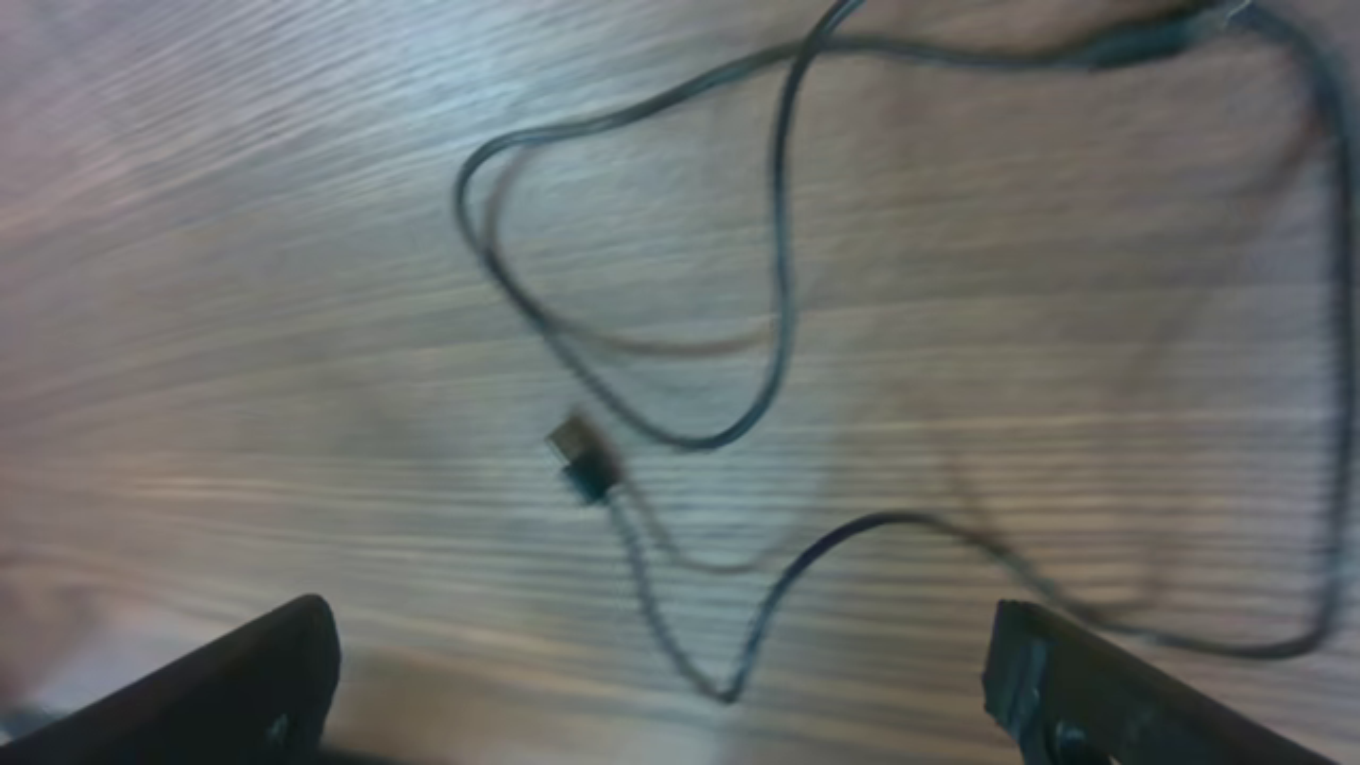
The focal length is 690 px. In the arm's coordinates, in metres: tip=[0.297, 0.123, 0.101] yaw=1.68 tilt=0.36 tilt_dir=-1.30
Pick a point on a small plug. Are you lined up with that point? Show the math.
Small plug: pixel (591, 470)
Going straight down, the gripper lands at: (823, 324)
Error right in the image ≈ -0.074 m
Error up in the image ≈ -0.066 m
Image right, in the arm's axes = (cos(yaw), sin(yaw)) = (cos(1.68), sin(1.68)) = (-0.109, 0.994)
Image up, in the arm's axes = (-sin(yaw), cos(yaw)) = (-0.994, -0.109)
Move = error right × image right + error up × image up = -0.074 × (-0.109, 0.994) + (-0.066) × (-0.994, -0.109) = (0.074, -0.066) m
New position = tip + move = (0.297, 0.123) + (0.074, -0.066) = (0.371, 0.057) m
Length of the move = √(0.074² + (-0.066)²) = 0.099 m
Lined up (within 0.02 m)? 0.099 ≥ 0.02, so no
